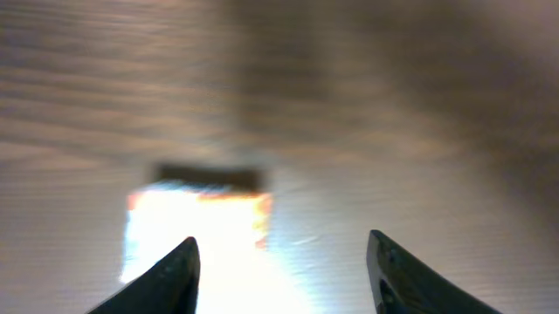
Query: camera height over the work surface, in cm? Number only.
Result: 18.7
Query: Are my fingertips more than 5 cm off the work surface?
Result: yep
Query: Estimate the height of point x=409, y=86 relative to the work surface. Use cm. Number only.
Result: 0.0
